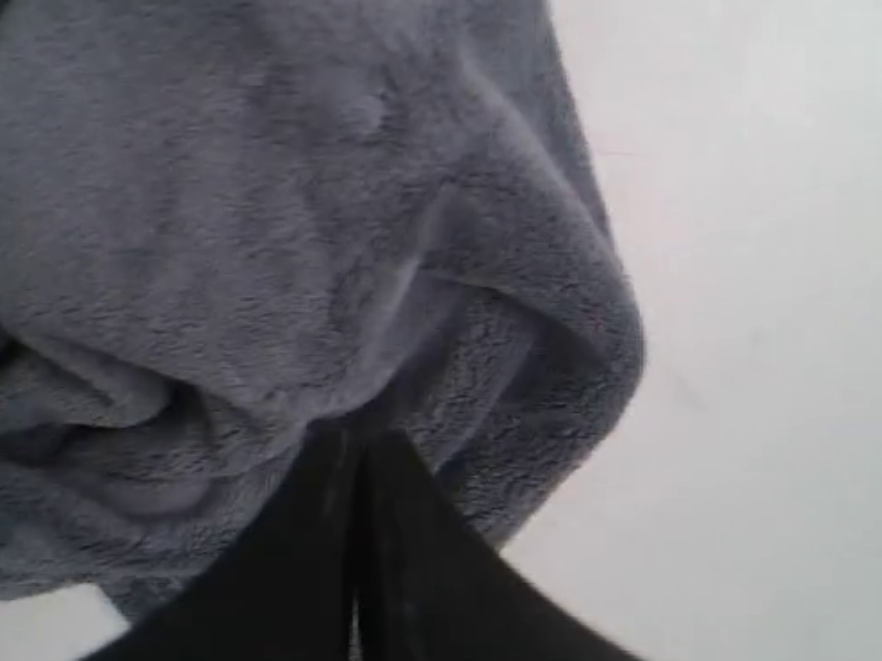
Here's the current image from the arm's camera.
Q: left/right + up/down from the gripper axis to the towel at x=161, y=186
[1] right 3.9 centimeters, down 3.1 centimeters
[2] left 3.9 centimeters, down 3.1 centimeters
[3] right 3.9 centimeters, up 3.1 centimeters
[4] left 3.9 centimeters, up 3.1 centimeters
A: [4]
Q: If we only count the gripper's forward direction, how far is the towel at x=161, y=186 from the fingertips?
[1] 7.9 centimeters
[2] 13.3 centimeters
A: [1]
